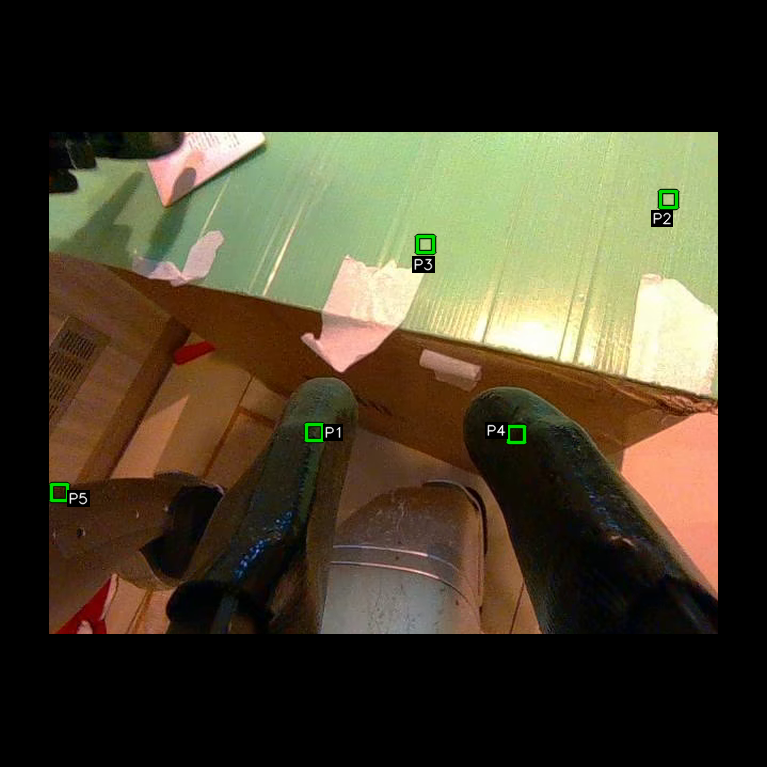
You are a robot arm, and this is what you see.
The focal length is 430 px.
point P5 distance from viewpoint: 11.1 in
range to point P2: 8.2 in
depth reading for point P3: 8.9 in
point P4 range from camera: 3.1 in
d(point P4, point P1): 1.4 in
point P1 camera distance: 2.8 in
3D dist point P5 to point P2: 15.3 in
